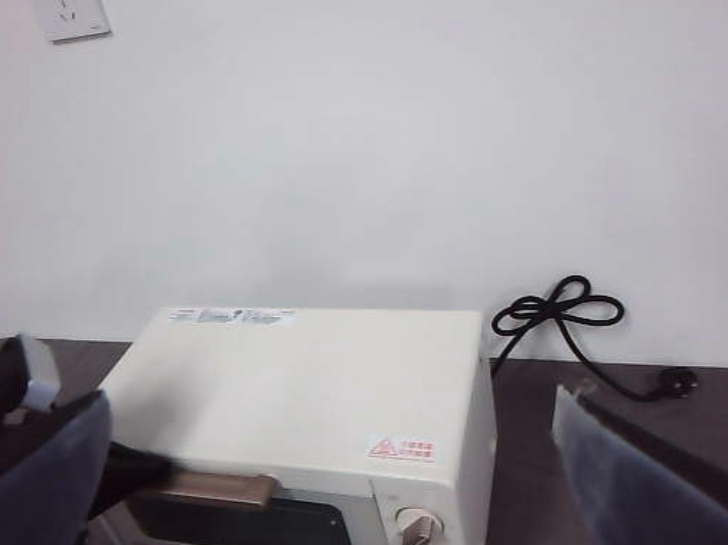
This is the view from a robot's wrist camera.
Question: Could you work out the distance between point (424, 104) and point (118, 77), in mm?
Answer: 375 mm

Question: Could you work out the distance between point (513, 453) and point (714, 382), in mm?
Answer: 255 mm

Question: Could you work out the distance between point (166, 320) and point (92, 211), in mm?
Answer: 296 mm

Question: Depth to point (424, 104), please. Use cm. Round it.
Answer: 71 cm

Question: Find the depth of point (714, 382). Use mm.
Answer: 774 mm

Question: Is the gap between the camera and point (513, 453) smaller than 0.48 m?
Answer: No

